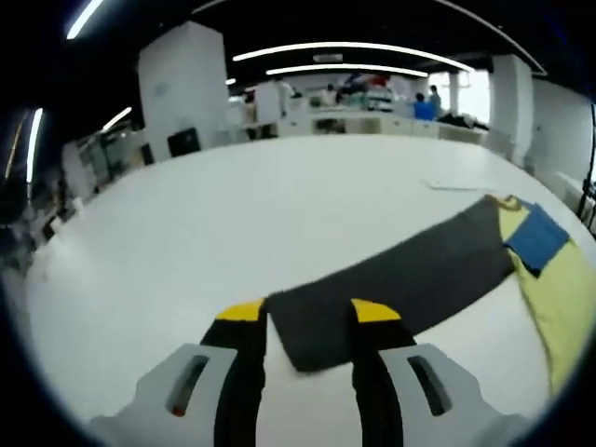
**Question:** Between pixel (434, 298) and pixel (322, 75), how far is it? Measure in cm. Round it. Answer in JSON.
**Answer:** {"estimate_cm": 643}

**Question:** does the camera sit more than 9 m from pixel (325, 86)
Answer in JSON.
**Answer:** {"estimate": false}

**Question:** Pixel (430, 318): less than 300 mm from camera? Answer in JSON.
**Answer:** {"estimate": true}

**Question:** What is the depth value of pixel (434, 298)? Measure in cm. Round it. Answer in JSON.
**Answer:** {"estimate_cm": 15}

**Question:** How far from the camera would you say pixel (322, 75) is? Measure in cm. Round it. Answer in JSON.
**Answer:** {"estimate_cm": 483}

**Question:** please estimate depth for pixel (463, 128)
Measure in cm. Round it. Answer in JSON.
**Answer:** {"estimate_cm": 173}

